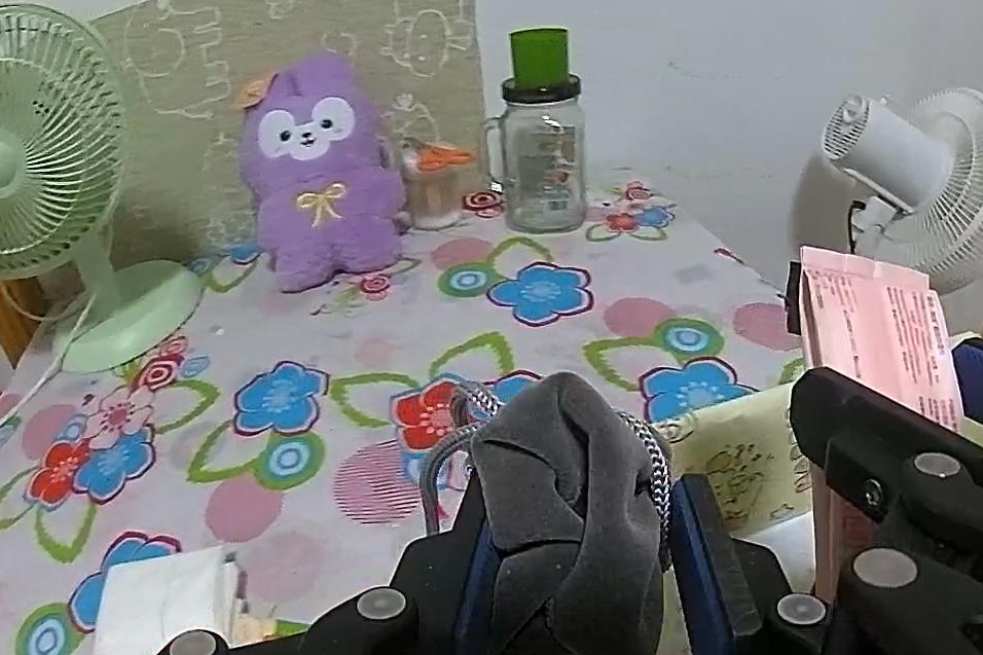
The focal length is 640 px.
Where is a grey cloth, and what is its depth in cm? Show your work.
Pixel: (562, 469)
Edge pixels: (495, 545), (660, 530)
Size in pixels = sqrt((660 - 495)^2 + (545 - 530)^2) = 166 px
Real size ≈ 2.7 cm
Distance from the camera = focal length * real size / size in pixels = 640 * 2.7 / 166 = 10.4 cm
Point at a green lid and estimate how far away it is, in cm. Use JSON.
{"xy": [539, 51], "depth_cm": 51.5}
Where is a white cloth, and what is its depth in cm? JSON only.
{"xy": [156, 599], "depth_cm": 24.1}
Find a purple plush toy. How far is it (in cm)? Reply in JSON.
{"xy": [311, 149], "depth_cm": 50.9}
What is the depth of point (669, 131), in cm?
75.4
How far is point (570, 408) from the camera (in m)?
0.10
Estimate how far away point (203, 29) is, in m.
0.49
